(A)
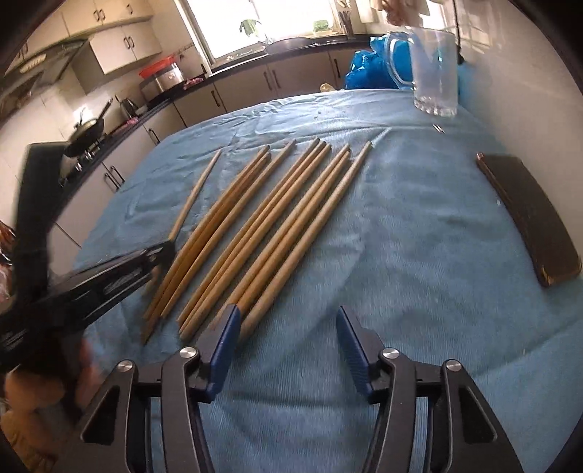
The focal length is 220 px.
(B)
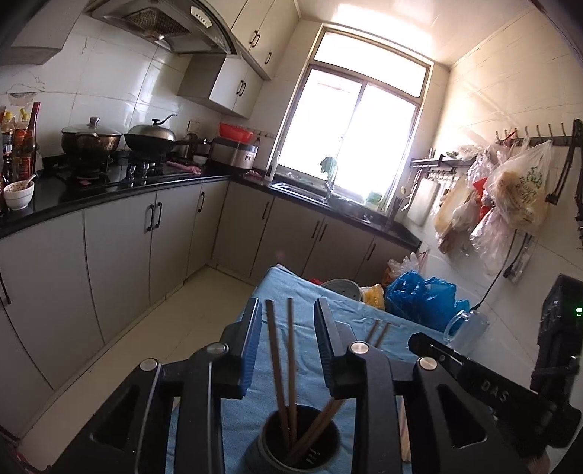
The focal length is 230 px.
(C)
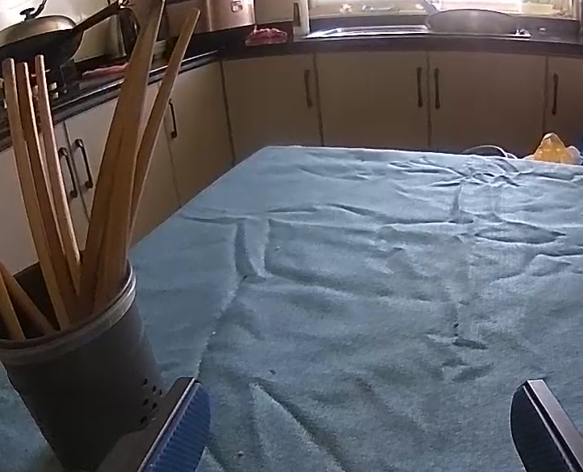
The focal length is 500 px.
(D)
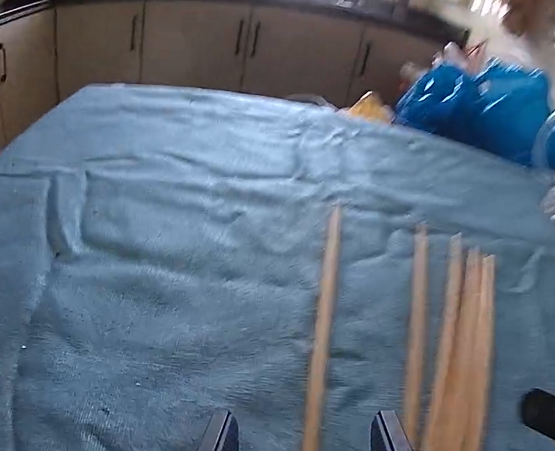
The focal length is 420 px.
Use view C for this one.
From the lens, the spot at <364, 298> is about 35 centimetres away.
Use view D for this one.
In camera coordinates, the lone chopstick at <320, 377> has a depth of 20 centimetres.
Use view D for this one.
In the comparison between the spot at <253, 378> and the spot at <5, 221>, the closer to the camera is the spot at <253, 378>.
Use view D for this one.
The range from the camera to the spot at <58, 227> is 26 centimetres.
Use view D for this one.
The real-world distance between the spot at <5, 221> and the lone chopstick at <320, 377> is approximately 24 centimetres.
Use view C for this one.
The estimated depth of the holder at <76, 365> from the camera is 19 centimetres.
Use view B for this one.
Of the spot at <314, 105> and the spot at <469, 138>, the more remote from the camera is the spot at <314, 105>.
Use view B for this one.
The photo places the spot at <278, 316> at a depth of 47 centimetres.
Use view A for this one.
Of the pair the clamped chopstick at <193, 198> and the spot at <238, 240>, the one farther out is the clamped chopstick at <193, 198>.
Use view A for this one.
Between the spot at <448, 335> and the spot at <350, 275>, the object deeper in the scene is the spot at <350, 275>.
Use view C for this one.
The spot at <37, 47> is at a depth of 115 centimetres.
